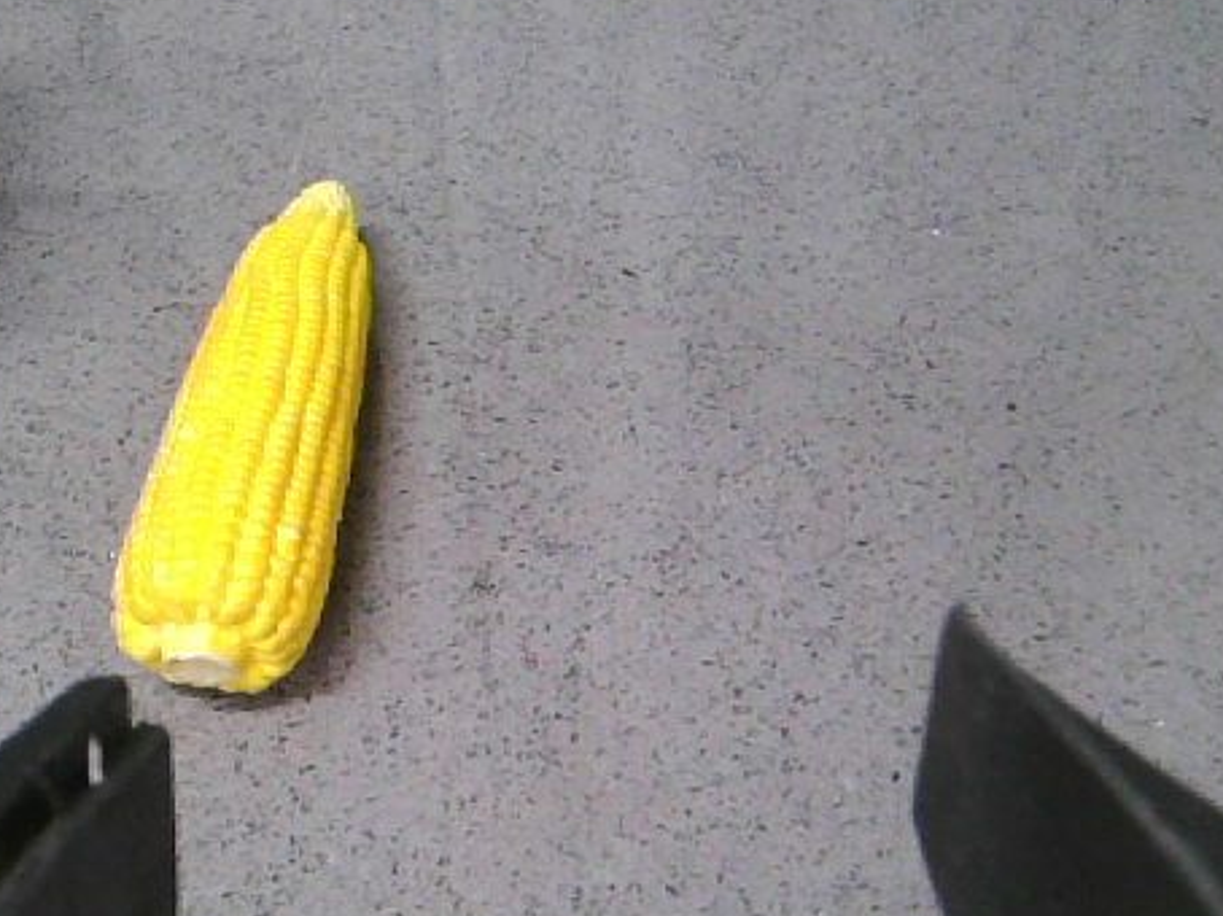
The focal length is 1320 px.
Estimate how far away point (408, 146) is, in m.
0.500
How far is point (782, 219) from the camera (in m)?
0.466
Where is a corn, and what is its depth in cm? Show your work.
Location: (230, 545)
Endpoints: (176, 406), (347, 463)
Span in the image = sqrt((347 - 176)^2 + (463 - 406)^2) = 180 px
Physical span ≈ 4.7 cm
Distance = focal length * physical span / span in the image = 1320 * 4.7 / 180 = 34.5 cm
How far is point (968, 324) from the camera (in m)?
0.428
